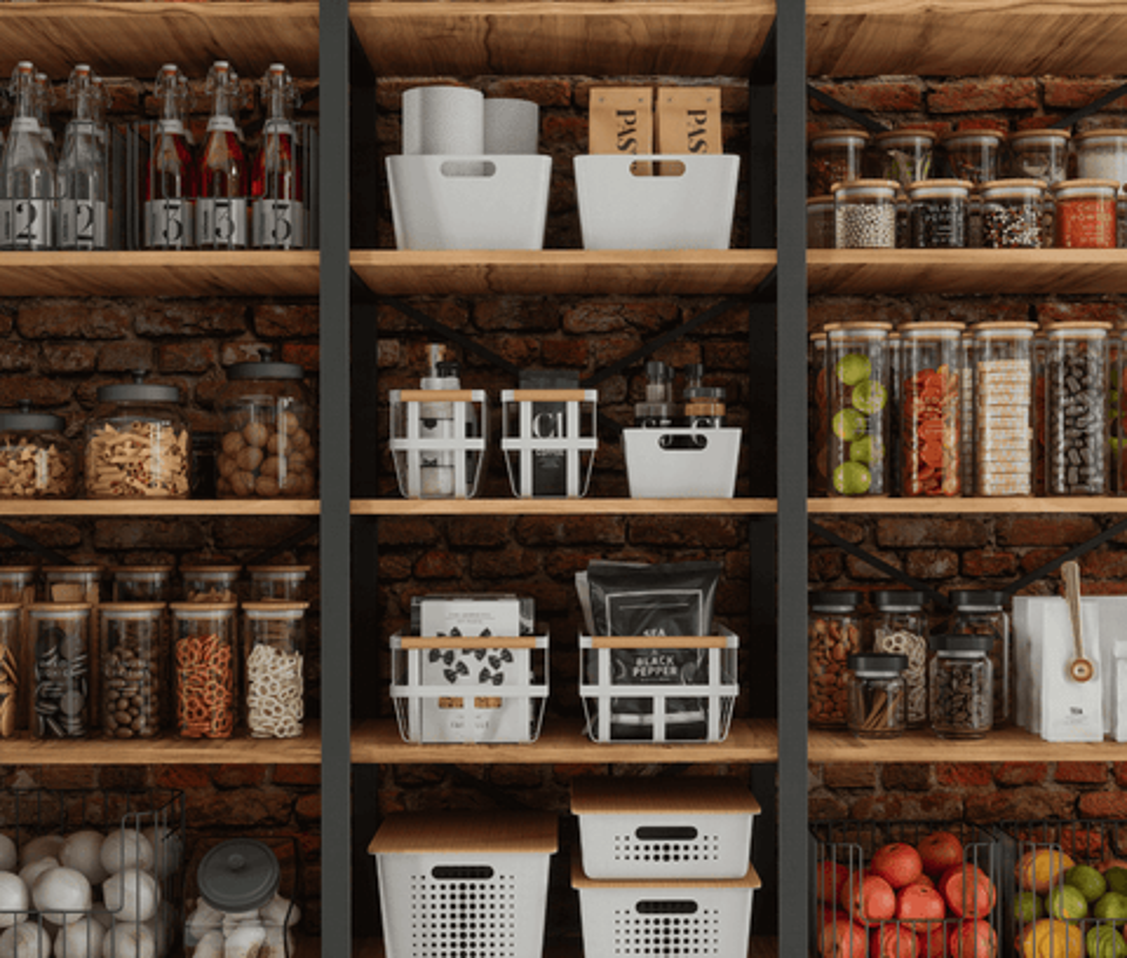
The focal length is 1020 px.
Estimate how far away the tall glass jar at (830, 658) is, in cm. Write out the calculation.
Edges: (836, 590), (836, 726)
Physical size ≈ 26.2 cm
Apparent size = 726 - 590 = 136 px
Depth = focal length * physical size / apparent size = 1020 * 26.2 / 136 = 196.5 cm
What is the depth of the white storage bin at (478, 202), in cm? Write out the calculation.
Edges: (390, 202), (548, 202)
Physical size ≈ 29.2 cm
Apparent size = 548 - 390 = 158 px
Depth = focal length * physical size / apparent size = 1020 * 29.2 / 158 = 188.5 cm
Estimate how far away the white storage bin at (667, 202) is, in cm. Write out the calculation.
Edges: (577, 202), (735, 202)
Physical size ≈ 29.1 cm
Apparent size = 735 - 577 = 158 px
Depth = focal length * physical size / apparent size = 1020 * 29.1 / 158 = 187.9 cm
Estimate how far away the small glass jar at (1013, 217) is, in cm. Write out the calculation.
Edges: (1013, 178), (1013, 248)
Physical size ≈ 13.2 cm
Apparent size = 248 - 178 = 70 px
Depth = focal length * physical size / apparent size = 1020 * 13.2 / 70 = 192.3 cm
